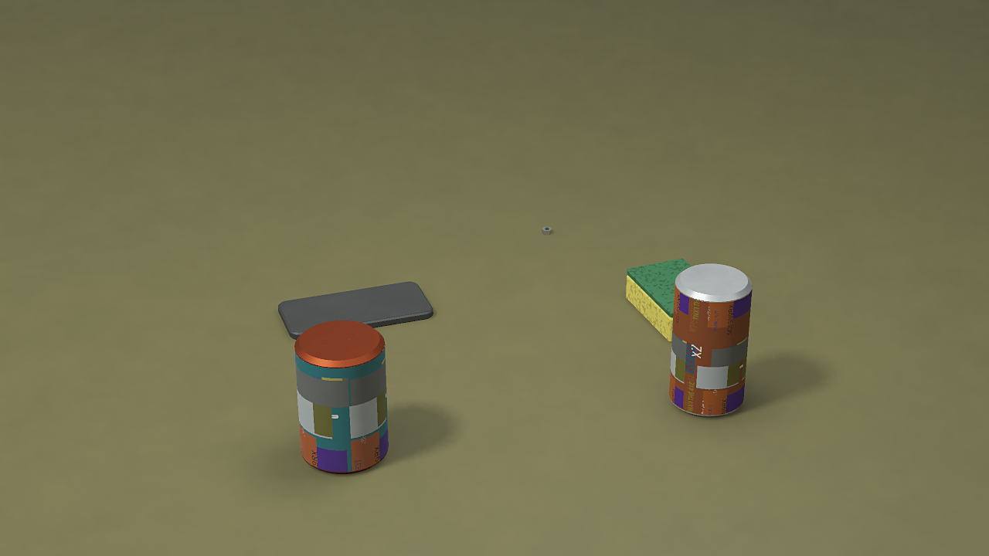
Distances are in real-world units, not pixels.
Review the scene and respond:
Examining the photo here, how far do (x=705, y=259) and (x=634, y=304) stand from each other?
0.430ft

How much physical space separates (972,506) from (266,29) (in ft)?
4.33

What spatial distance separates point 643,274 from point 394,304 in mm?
243

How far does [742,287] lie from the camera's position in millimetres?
1491

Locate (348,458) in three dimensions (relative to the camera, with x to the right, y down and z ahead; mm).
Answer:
(-120, 149, 1448)

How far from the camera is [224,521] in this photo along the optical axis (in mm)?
1401

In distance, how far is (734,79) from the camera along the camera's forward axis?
7.358 ft

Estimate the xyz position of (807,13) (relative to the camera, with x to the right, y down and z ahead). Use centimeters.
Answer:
(43.9, -37.2, 246.2)

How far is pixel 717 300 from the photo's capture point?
1.48m

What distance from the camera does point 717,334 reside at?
4.895 ft

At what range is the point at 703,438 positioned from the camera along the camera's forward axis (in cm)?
150.7

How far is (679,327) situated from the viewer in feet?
4.95

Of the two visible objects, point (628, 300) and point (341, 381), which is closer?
point (341, 381)

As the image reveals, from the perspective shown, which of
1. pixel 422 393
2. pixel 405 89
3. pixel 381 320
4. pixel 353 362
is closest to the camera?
pixel 353 362

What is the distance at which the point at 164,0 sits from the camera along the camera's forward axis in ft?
8.25

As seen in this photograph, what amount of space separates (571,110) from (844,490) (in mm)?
833

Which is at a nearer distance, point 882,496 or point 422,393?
point 882,496

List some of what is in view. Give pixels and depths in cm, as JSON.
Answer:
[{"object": "phone", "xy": [358, 307], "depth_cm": 169.5}]
